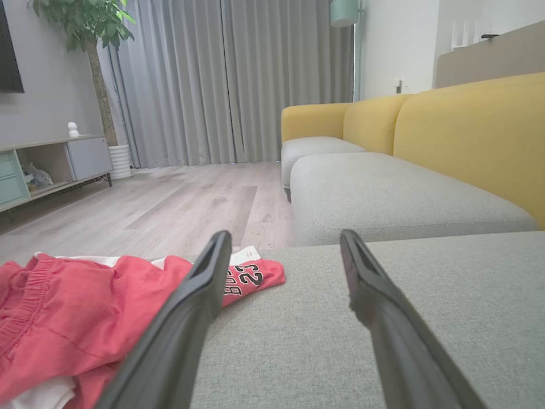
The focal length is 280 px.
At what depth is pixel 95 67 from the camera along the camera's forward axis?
283.7 centimetres

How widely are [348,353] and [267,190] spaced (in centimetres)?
208.9

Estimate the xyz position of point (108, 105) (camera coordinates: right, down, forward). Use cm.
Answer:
(-170.8, -103.2, 296.2)

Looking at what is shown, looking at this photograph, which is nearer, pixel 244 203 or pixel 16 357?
pixel 16 357

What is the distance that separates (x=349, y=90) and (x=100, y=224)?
123.66 inches

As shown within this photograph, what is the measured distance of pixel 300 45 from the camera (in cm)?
339.7

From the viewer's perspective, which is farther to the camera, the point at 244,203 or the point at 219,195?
the point at 219,195

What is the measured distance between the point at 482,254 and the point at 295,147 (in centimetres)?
179.6

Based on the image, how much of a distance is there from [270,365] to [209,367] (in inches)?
2.13

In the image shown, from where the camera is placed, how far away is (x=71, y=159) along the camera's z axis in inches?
89.05

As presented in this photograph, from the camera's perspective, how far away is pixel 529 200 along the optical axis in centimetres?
69.4

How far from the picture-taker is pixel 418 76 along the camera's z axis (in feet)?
6.151

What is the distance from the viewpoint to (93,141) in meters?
2.511

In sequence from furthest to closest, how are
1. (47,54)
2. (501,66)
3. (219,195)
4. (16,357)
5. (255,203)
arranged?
(47,54)
(219,195)
(255,203)
(501,66)
(16,357)

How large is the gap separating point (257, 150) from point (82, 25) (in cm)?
214.7

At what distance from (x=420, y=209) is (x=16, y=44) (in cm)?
310.7

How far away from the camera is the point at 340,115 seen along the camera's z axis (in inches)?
108.12

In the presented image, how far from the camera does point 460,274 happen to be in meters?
0.330

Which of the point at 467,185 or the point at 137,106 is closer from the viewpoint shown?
the point at 467,185

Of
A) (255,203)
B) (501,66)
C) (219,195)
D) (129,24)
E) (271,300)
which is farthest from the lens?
(129,24)

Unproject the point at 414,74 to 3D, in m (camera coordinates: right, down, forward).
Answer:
(1.003, -0.920, 1.938)

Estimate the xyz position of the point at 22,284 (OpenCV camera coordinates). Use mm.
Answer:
(-224, 71, 246)

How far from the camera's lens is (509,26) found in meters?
1.392
